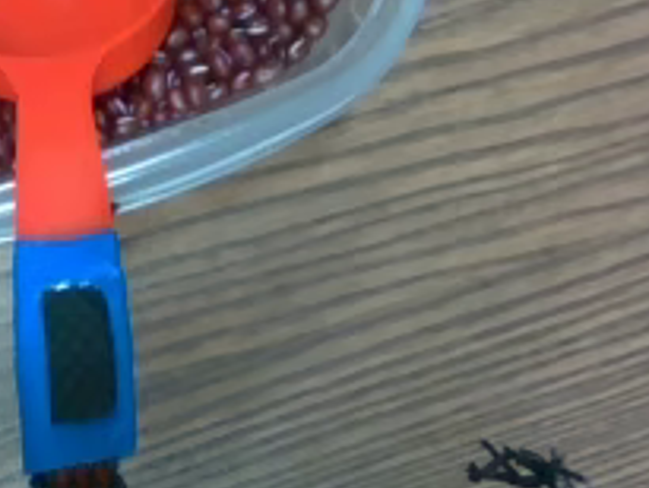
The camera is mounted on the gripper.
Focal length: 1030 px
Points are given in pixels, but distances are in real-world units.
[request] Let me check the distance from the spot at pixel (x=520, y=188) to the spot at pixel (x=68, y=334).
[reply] 0.162 metres
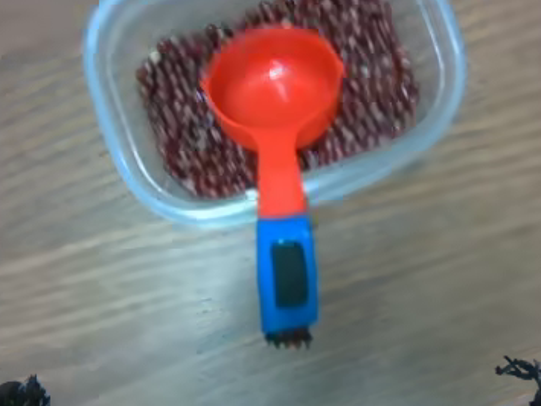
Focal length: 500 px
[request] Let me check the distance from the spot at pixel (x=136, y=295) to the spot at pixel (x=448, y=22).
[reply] 0.216 metres
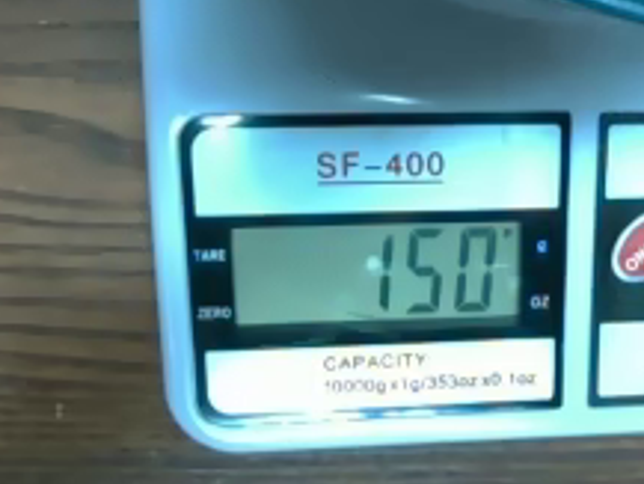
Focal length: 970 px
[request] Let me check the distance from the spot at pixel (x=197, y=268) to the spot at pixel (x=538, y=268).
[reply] 0.062 metres
